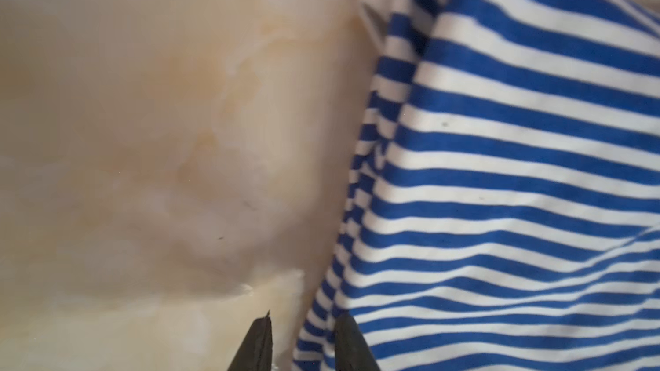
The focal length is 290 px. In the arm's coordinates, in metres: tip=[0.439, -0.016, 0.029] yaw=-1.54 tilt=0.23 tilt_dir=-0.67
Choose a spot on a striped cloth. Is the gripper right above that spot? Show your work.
Striped cloth: pixel (523, 276)
Going straight down, the gripper lands at: (289, 296)
Offset right in the image ≈ 0.078 m
Offset up in the image ≈ 0.014 m
Image right, in the arm's axes = (cos(yaw), sin(yaw)) = (cos(-1.54), sin(-1.54)) = (0.031, -1.000)
Image up, in the arm's axes = (-sin(yaw), cos(yaw)) = (1.000, 0.031)
Move = offset right × image right + offset up × image up = 0.078 × (0.031, -1.000) + 0.014 × (1.000, 0.031) = (0.016, -0.078) m
New position = tip + move = (0.439, -0.016) + (0.016, -0.078) = (0.455, -0.094) m
Distance to move = √(0.016² + (-0.078)²) = 0.080 m
Lined up (within 0.02 m)? 0.080 ≥ 0.02, so no
